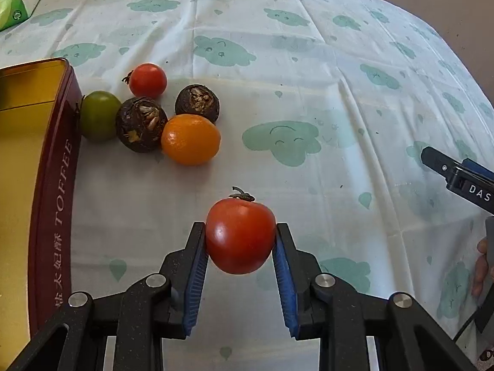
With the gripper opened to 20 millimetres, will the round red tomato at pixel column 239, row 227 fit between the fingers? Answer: Nope
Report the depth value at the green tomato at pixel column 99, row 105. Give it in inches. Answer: 6.3
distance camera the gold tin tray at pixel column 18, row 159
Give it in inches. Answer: 6.2
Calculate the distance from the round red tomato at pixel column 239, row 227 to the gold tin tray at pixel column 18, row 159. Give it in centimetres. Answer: 19.0
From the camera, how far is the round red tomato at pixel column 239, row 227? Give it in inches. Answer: 4.1
